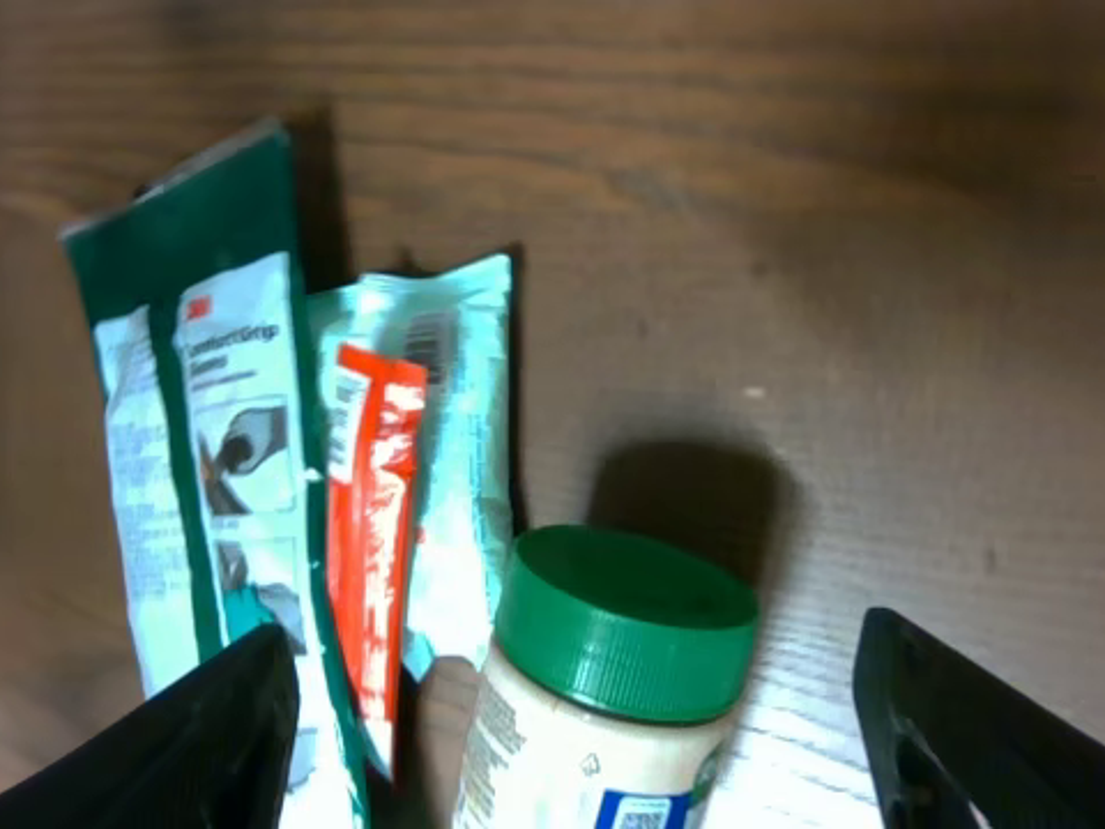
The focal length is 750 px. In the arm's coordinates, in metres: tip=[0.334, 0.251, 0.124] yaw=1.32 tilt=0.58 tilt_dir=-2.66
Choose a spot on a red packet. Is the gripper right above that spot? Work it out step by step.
Red packet: pixel (376, 394)
Spot straight below the gripper: (749, 531)
Gap right in the picture ~ -0.098 m
Gap up in the picture ~ 0.039 m
Picture right, in the arm's axes = (cos(yaw), sin(yaw)) = (cos(1.32), sin(1.32)) = (0.248, 0.969)
Picture up, in the arm's axes = (-sin(yaw), cos(yaw)) = (-0.969, 0.248)
Move = gap right * picture right + gap up * picture up = -0.098 * (0.248, 0.969) + 0.039 * (-0.969, 0.248) = (-0.062, -0.085) m
New position = tip + move = (0.334, 0.251) + (-0.062, -0.085) = (0.272, 0.166) m
Length of the move = sqrt((-0.062)**2 + (-0.085)**2) = 0.105 m
Lined up (within 0.02 m)? 0.105 >= 0.02, so no
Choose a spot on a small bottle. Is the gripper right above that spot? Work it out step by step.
Small bottle: pixel (627, 622)
Spot straight below the gripper: (749, 531)
Gap right in the picture ~ -0.015 m
Gap up in the picture ~ -0.011 m
Picture right, in the arm's axes = (cos(yaw), sin(yaw)) = (cos(1.32), sin(1.32)) = (0.248, 0.969)
Picture up, in the arm's axes = (-sin(yaw), cos(yaw)) = (-0.969, 0.248)
Move = gap right * picture right + gap up * picture up = -0.015 * (0.248, 0.969) + (-0.011) * (-0.969, 0.248) = (0.007, -0.017) m
New position = tip + move = (0.334, 0.251) + (0.007, -0.017) = (0.341, 0.234) m
Length of the move = sqrt(0.007**2 + (-0.017)**2) = 0.018 m
Lined up (within 0.02 m)? 0.018 < 0.02, so yes
